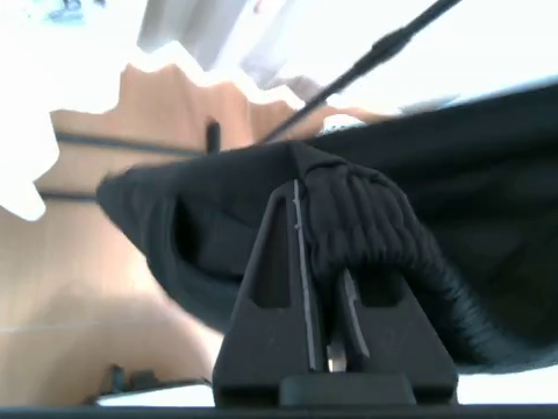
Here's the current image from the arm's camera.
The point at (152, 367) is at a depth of 1.05 metres.
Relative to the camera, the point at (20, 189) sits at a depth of 0.65 metres.
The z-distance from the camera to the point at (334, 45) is 1.14 metres.
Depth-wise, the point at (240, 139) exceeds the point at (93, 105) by 0.57 metres.
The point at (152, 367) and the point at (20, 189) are 0.62 metres apart.
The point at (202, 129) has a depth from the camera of 1.27 metres.
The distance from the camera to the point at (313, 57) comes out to 1.19 metres.
